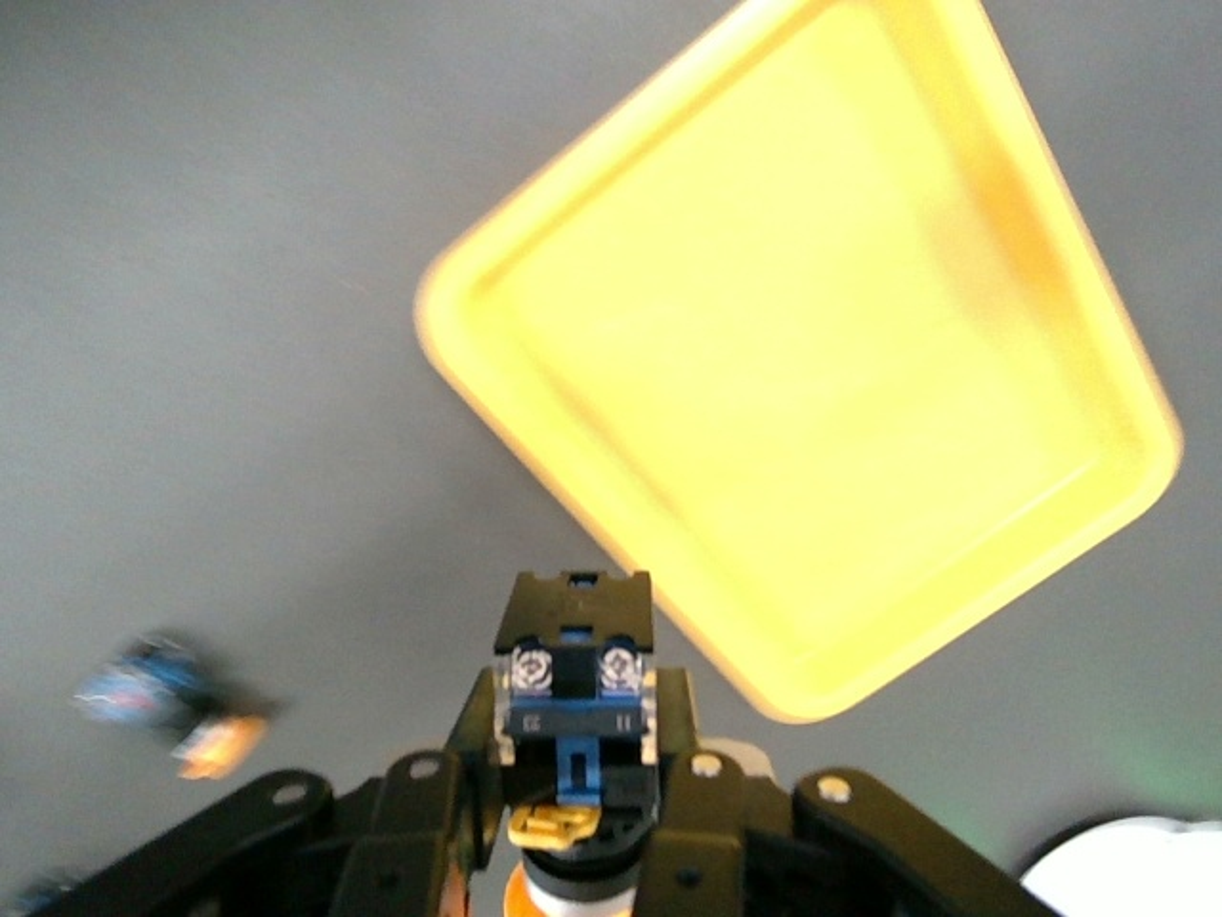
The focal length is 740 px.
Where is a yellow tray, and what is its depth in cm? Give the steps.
Location: (799, 329)
Opposite edges: (601, 542), (1053, 165)
Apparent size = sqrt((1053 - 601)^2 + (542 - 165)^2) = 589 px
True size ≈ 27.3 cm
Depth = focal length * true size / apparent size = 740 * 27.3 / 589 = 34.3 cm
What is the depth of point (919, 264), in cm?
36.2
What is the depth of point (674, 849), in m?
0.09
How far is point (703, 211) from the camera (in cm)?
34.1
